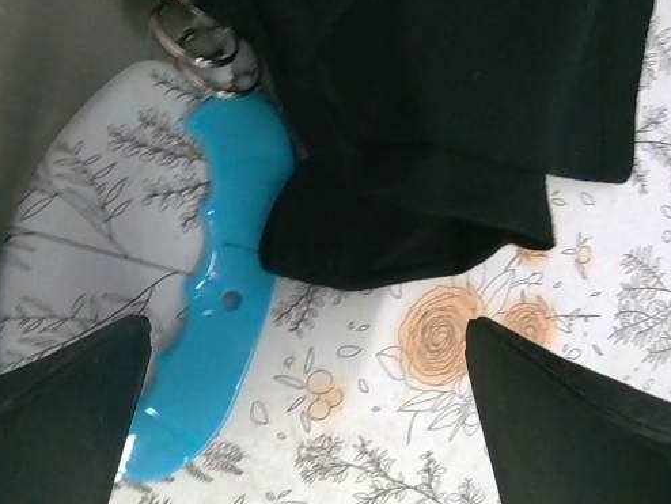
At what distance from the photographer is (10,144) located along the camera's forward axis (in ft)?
0.41

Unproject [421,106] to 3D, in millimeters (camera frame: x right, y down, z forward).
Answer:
(23, -39, 145)

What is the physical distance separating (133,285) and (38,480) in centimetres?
6.3

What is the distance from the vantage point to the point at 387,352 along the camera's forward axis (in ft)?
0.61

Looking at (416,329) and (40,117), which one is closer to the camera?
(40,117)

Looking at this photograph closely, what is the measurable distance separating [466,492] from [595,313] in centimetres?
9.5

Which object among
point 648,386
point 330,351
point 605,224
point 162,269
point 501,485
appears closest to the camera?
point 501,485

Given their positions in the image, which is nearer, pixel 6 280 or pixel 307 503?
pixel 6 280

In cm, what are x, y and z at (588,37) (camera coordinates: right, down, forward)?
(8.7, -7.4, 18.4)

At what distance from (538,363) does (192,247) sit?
3.74 inches

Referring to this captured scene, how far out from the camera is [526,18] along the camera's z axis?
0.520 feet

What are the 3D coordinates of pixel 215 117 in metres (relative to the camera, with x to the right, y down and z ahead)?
(-0.033, -0.037, 0.145)

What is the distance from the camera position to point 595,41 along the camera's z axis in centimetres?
18.9

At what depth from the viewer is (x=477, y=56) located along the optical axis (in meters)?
0.15

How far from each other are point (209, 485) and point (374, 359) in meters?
0.07

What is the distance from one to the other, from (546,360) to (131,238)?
0.353 feet

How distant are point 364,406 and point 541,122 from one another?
0.11m

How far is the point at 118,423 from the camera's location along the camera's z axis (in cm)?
12.6

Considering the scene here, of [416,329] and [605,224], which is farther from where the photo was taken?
[605,224]

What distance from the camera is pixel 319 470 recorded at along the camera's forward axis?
0.18 metres

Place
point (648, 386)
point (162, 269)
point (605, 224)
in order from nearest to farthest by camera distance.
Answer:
point (162, 269) → point (605, 224) → point (648, 386)

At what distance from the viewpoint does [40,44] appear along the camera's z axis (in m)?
0.13

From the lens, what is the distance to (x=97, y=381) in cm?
11.4
